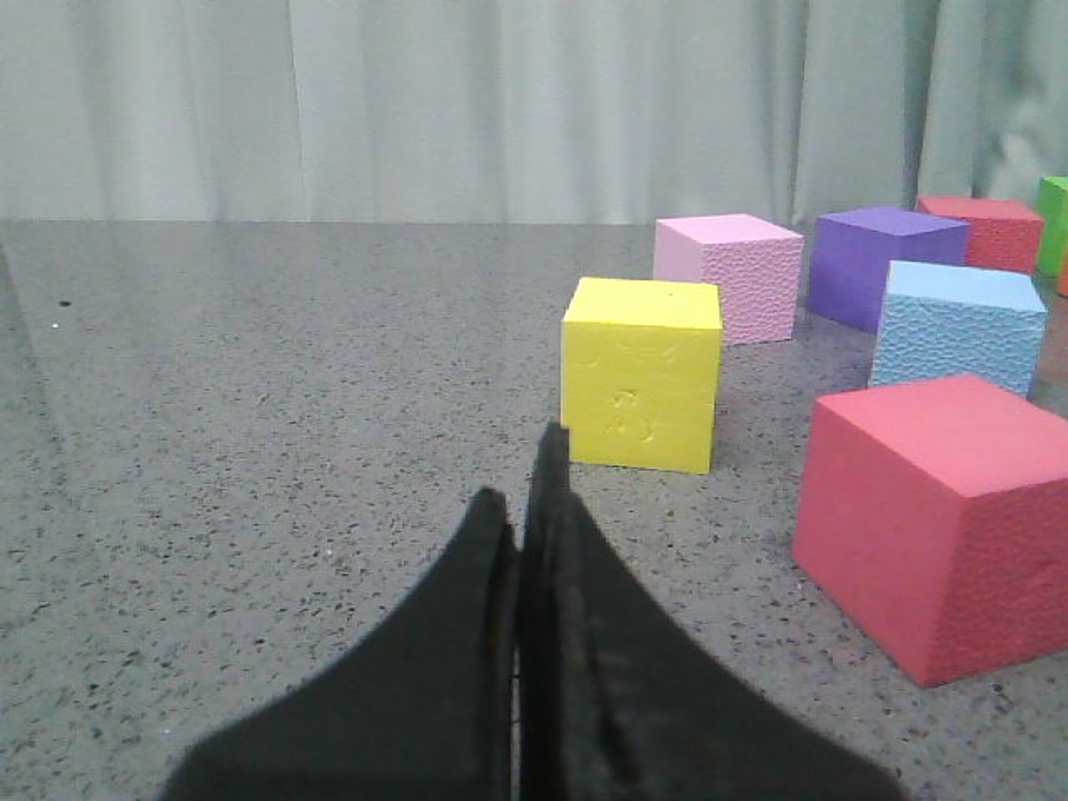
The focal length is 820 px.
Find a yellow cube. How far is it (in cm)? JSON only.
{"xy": [643, 372], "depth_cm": 31.3}
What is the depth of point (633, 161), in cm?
73.8
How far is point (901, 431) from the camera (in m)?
0.230
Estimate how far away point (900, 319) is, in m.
0.351
